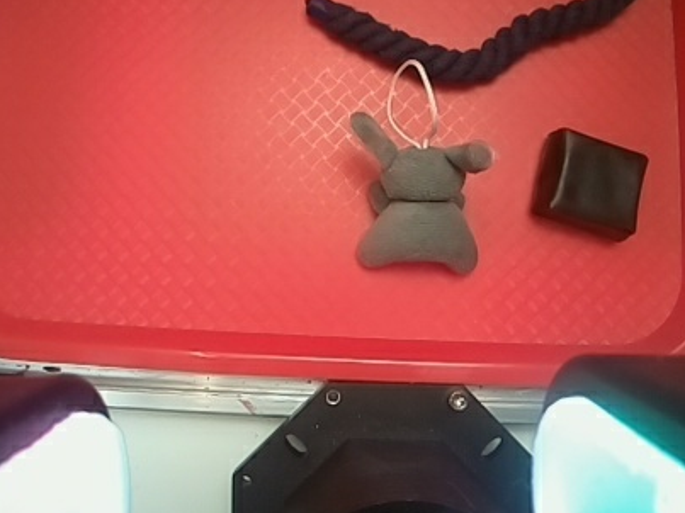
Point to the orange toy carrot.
can't see any orange toy carrot
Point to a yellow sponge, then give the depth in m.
not in this picture
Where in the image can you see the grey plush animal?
(417, 206)
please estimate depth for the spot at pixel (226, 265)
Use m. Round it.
about 0.27 m
